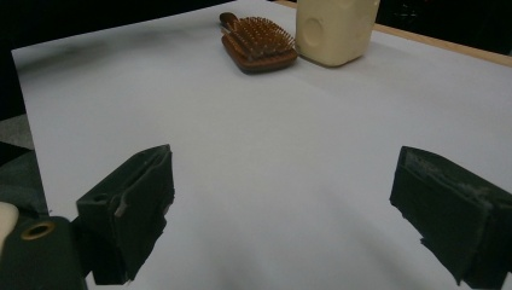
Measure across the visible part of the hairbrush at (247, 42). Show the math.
Real size ~ 10.5 cm
Opposite edges: (222, 42), (294, 42)
Apparent size = 294 - 222 = 72 px
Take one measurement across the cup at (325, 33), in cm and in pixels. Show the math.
Real size ~ 9.5 cm
Opposite edges: (296, 33), (371, 33)
Apparent size = 371 - 296 = 75 px
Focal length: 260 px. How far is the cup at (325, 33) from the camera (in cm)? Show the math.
Depth = focal length * real size / apparent size = 260 * 9.5 / 75 = 32.9 cm
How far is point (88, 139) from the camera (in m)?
0.252
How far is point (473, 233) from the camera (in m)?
0.063
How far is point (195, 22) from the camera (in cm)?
51.2
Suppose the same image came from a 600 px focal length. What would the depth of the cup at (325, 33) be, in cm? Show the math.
Depth = focal length * real size / apparent size = 600 * 9.5 / 75 = 76.0 cm
